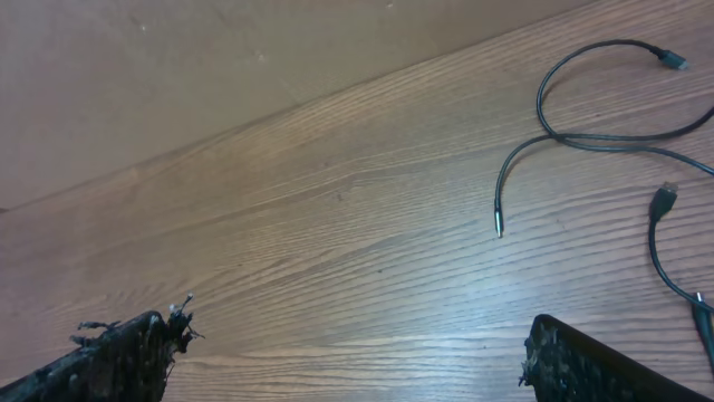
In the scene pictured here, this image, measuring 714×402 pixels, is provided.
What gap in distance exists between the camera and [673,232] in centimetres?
35.5

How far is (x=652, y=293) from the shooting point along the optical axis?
0.346 meters

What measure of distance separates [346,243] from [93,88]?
1.460 feet

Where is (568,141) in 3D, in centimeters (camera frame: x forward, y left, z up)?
(42.3, -25.2, 6.8)

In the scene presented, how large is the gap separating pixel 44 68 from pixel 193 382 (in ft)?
1.591

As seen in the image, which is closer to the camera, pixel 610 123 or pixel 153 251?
pixel 610 123

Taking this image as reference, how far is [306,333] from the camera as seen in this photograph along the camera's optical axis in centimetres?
46.8

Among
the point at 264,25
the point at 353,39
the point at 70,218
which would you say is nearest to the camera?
the point at 264,25

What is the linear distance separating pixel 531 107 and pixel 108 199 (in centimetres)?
78.0

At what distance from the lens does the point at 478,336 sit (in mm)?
391

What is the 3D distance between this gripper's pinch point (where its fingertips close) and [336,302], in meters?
0.385

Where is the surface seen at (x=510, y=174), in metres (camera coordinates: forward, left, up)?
(0.436, -0.189, 0.029)

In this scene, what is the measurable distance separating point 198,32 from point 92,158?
0.408 m

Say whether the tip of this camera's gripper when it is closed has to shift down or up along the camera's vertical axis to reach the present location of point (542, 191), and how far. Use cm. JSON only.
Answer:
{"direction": "up", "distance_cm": 4.4}

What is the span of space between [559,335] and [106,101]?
675mm

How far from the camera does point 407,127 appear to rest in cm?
51.4

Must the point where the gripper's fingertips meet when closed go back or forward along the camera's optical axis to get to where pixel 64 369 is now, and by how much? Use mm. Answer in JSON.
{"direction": "back", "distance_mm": 32}

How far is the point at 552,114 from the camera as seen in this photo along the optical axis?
0.441 m

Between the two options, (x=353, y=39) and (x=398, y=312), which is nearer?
(x=398, y=312)

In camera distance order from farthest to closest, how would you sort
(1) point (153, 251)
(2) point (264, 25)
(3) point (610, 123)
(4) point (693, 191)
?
(1) point (153, 251)
(2) point (264, 25)
(3) point (610, 123)
(4) point (693, 191)

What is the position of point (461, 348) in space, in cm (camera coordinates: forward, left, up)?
(39.3, -11.7, -16.3)

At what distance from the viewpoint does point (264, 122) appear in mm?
628

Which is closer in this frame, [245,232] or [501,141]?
[501,141]

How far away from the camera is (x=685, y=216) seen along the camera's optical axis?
356 millimetres

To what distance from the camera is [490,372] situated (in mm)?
375

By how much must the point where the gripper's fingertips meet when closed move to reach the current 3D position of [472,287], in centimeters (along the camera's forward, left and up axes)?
(31.5, -13.5, -6.5)

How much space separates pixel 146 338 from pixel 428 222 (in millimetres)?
399
